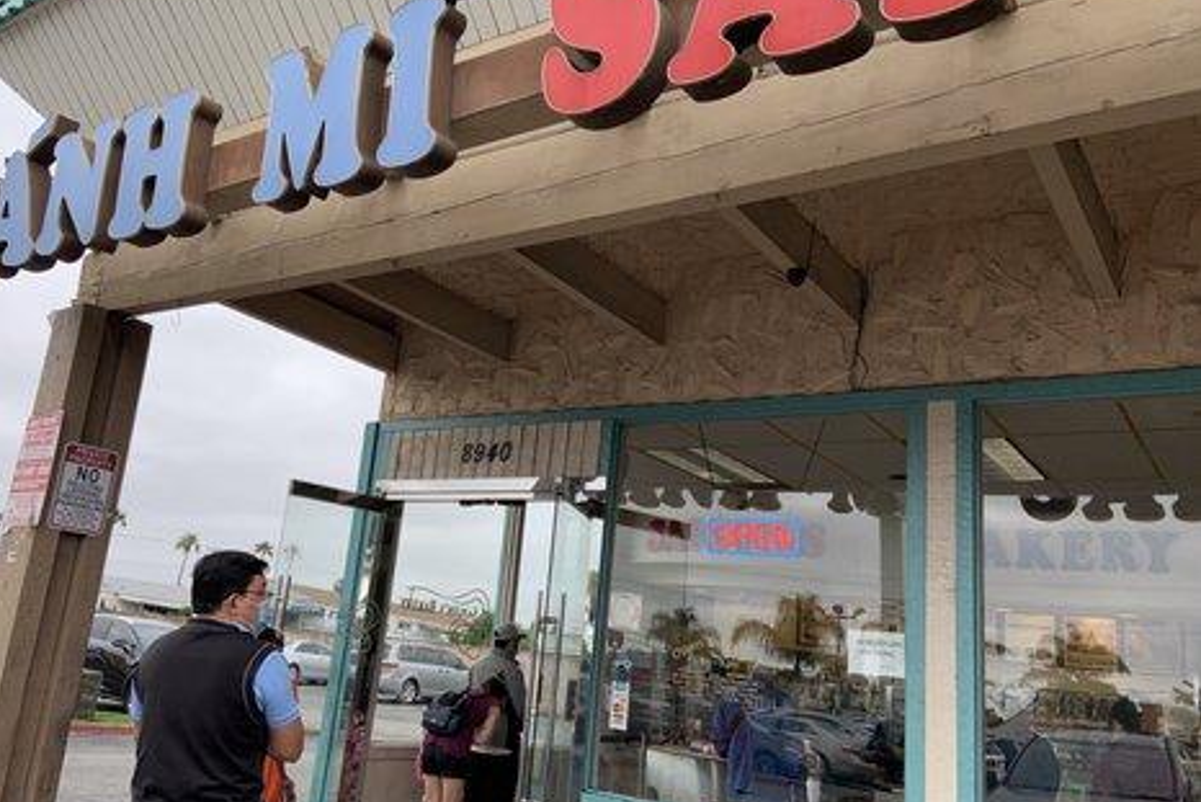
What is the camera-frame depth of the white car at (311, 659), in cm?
743.2
